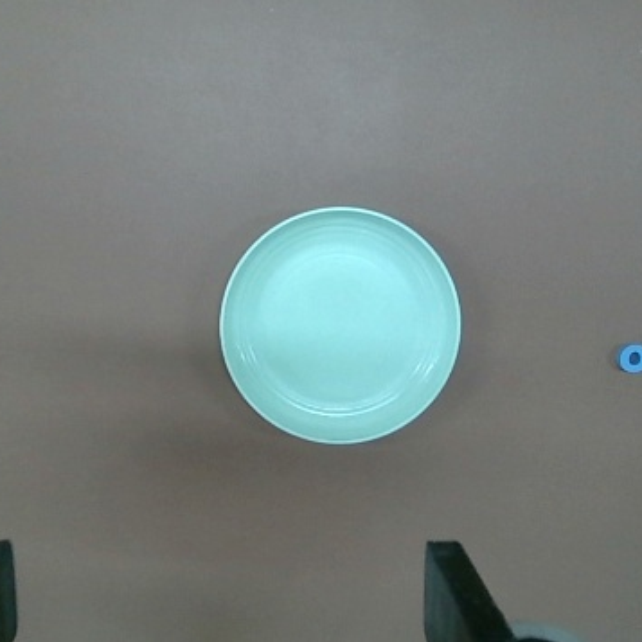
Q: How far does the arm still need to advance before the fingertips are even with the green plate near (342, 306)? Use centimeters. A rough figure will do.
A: approx. 43 centimetres
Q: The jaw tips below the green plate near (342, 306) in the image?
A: yes
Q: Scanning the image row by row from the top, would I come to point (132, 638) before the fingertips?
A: no
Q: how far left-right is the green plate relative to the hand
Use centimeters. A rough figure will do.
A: 7 centimetres right
